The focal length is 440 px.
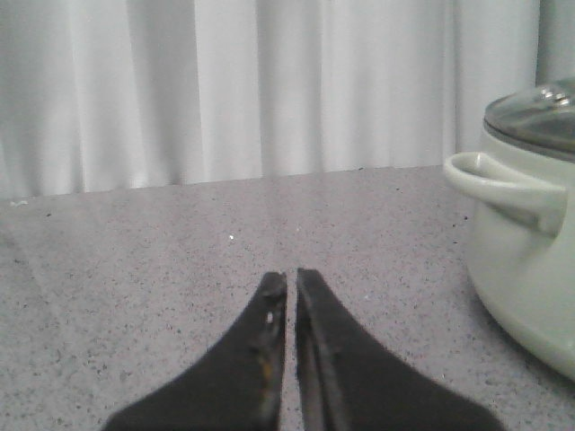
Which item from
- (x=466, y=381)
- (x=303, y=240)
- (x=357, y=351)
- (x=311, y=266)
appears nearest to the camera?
(x=357, y=351)

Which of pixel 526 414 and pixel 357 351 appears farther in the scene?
pixel 526 414

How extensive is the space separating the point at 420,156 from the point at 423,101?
0.275ft

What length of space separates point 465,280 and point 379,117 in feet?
1.136

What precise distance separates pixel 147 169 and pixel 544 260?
0.575 m

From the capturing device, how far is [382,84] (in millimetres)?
648

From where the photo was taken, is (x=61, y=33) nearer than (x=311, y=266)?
No

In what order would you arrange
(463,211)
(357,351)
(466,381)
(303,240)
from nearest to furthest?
(357,351) → (466,381) → (303,240) → (463,211)

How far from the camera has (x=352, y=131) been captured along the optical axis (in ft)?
2.229

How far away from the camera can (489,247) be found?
0.285 meters

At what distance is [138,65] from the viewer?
626 mm

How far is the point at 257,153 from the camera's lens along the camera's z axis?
0.681 metres

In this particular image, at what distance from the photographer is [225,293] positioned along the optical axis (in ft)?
1.277

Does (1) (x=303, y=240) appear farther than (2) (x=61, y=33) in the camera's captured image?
No

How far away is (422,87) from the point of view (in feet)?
2.111

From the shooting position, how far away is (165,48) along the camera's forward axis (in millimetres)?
636

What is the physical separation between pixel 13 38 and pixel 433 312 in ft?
2.109

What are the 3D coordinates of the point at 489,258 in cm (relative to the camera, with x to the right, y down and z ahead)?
(12.9, 3.9, 28.6)

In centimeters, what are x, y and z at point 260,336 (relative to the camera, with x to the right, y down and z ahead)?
(-0.5, 2.4, 7.8)

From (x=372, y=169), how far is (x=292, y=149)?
12.9 cm

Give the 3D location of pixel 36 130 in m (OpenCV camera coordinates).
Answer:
(-0.376, -0.100, 0.669)

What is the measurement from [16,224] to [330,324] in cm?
61.8

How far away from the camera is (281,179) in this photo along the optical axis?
26.99 inches
